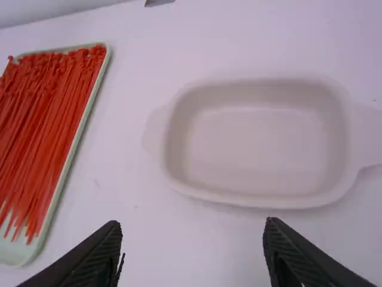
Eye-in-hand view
To reach the dish at (257, 144), the hand has to go right.
